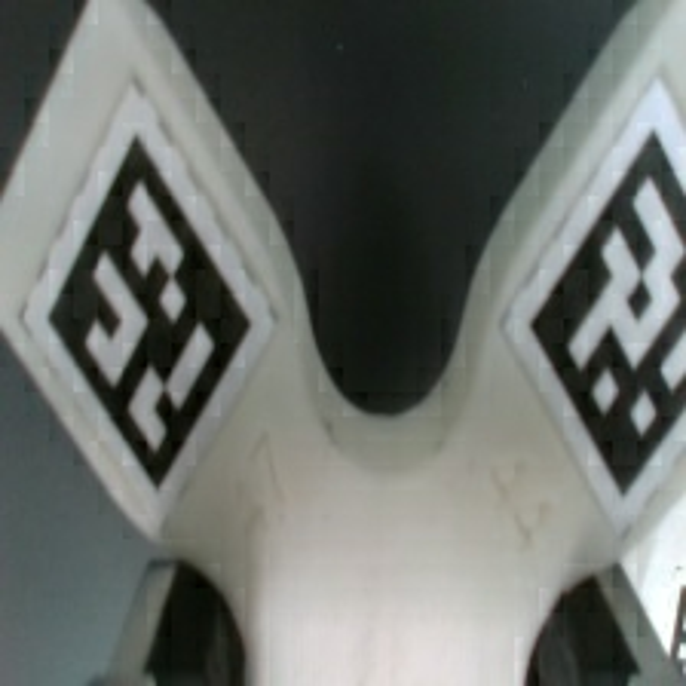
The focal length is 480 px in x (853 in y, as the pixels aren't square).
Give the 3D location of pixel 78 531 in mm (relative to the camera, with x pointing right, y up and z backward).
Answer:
(-78, -32, -141)

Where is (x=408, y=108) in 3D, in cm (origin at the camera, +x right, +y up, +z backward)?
(1.5, 3.3, -12.2)

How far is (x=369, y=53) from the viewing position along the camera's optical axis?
0.396 feet

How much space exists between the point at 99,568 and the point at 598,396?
0.446 ft

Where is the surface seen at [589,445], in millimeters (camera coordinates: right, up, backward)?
(32, -8, -65)

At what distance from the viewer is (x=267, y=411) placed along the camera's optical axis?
67mm

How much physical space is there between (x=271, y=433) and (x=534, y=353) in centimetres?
3.6

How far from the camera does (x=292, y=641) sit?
7.4cm

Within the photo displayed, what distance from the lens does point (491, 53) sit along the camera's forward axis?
120 millimetres

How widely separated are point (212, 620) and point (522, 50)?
102mm

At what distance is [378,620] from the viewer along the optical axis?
7.3cm

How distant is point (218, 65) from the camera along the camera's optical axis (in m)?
0.122

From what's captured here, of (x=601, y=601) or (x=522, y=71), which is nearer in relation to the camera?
(x=601, y=601)

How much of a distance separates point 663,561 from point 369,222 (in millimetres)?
92

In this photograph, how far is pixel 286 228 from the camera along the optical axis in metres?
0.127

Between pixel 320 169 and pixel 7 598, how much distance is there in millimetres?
118

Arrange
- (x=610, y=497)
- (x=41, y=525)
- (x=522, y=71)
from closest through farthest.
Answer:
(x=610, y=497)
(x=522, y=71)
(x=41, y=525)

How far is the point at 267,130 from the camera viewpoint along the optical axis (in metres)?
0.124

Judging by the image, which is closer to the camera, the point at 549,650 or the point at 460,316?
the point at 549,650

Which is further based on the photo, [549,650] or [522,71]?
[522,71]

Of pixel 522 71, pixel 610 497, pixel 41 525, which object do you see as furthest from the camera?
pixel 41 525

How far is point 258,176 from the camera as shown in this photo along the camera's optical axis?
12.5 centimetres

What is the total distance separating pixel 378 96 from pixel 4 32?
95 mm
